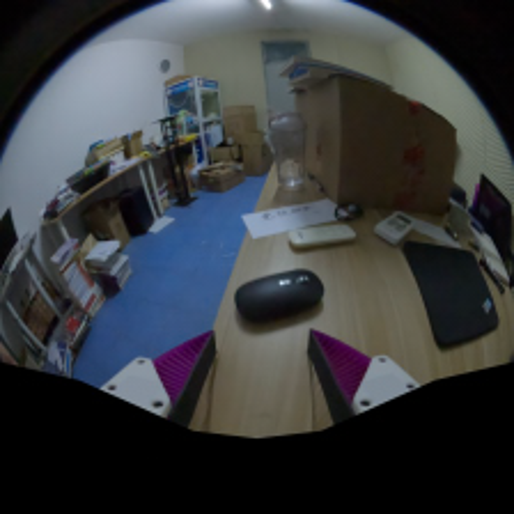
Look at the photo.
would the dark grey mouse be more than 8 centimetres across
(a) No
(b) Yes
(a)
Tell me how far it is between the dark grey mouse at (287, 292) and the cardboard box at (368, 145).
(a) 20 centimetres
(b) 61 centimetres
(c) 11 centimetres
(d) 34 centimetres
(d)
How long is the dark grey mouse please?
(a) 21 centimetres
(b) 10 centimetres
(b)
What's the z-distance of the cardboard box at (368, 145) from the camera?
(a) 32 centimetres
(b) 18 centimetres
(a)
